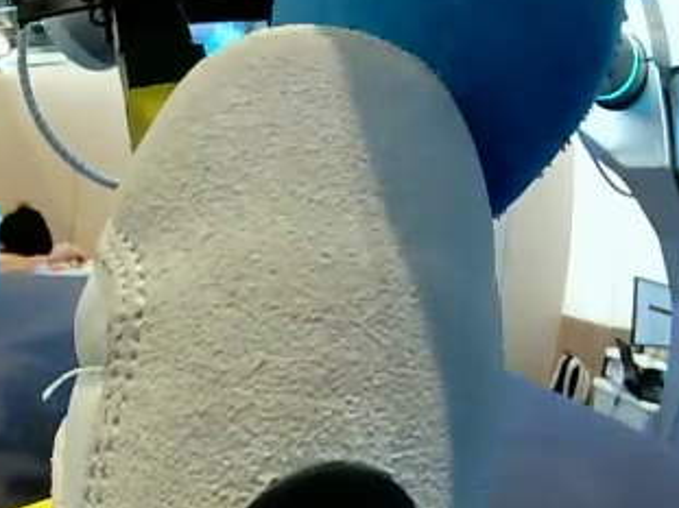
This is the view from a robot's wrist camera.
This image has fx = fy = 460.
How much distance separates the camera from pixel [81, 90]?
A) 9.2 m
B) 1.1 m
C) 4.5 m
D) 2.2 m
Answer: D
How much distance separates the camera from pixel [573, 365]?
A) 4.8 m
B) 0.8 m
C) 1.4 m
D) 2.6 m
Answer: D
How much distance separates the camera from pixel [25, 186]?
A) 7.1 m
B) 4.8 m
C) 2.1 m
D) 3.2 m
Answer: C
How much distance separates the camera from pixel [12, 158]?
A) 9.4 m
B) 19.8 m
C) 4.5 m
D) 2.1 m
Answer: D
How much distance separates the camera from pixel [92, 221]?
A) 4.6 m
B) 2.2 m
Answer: B
